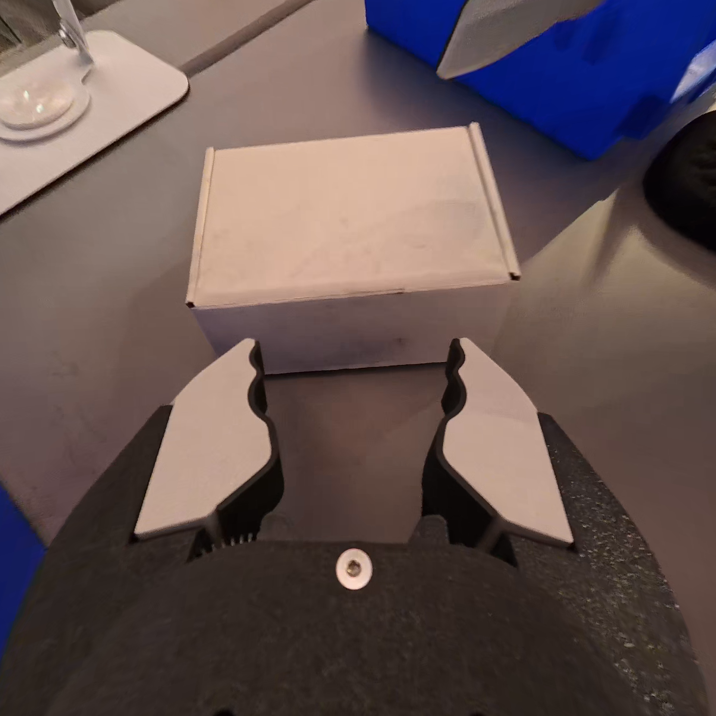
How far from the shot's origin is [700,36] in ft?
0.51

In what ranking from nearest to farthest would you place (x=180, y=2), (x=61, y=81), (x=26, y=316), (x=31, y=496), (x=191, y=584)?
(x=191, y=584) → (x=31, y=496) → (x=26, y=316) → (x=61, y=81) → (x=180, y=2)

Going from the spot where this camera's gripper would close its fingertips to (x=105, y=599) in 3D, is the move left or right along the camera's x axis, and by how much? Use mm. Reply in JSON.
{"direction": "left", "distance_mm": 40}

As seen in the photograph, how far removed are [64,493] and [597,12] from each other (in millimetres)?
408

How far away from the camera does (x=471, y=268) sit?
13.6 centimetres

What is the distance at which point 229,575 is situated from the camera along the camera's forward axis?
48mm

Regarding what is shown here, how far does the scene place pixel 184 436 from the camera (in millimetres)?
77

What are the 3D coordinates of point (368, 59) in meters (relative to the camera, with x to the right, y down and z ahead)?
(0.010, -0.285, 0.287)

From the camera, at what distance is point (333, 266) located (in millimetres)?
140

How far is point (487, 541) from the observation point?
0.205 ft

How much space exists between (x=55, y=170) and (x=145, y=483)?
32.0 cm

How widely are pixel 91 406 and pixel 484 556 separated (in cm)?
22.0

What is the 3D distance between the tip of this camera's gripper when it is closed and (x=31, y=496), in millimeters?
195

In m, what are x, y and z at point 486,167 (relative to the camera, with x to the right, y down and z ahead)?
(0.067, -0.099, 0.156)

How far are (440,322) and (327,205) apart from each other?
3.23 inches

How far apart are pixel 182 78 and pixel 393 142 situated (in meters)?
0.26

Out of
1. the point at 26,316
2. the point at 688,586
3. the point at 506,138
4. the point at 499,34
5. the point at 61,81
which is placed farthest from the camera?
the point at 61,81

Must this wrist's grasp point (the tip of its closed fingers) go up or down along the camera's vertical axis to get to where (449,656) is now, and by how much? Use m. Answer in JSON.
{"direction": "down", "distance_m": 0.049}

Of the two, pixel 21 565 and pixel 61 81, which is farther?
pixel 61 81

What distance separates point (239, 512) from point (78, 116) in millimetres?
379

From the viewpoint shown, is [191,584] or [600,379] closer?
[191,584]

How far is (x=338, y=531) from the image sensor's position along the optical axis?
152mm

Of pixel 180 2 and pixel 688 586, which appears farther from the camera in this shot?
pixel 180 2

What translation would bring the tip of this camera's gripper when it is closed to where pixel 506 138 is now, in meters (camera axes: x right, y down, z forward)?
(0.122, -0.170, 0.100)

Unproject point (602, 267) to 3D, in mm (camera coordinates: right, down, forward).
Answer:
(163, -60, 200)

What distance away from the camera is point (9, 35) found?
1.62m

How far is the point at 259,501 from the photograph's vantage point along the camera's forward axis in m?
0.07
